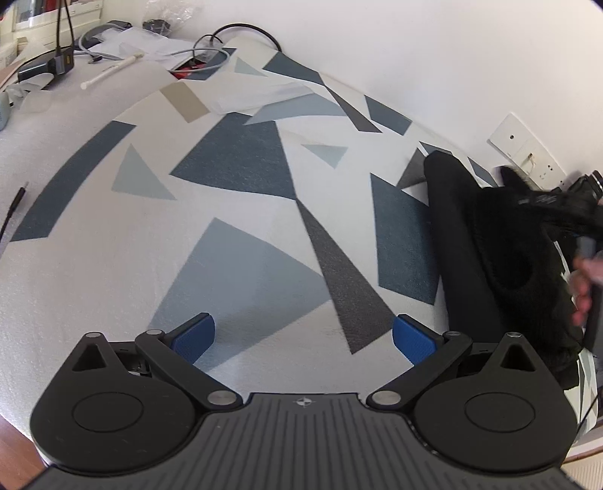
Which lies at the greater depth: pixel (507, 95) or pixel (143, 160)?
pixel (507, 95)
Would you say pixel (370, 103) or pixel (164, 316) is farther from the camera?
pixel (370, 103)
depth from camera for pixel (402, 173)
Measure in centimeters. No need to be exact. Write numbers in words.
thirty-five centimetres
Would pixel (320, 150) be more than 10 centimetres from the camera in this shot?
yes
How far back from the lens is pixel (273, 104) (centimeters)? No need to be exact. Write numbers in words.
thirty-four centimetres
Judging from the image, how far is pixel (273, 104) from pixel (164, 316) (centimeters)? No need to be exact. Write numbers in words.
thirty centimetres
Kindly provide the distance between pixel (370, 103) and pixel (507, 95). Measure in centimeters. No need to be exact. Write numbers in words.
thirty-two centimetres
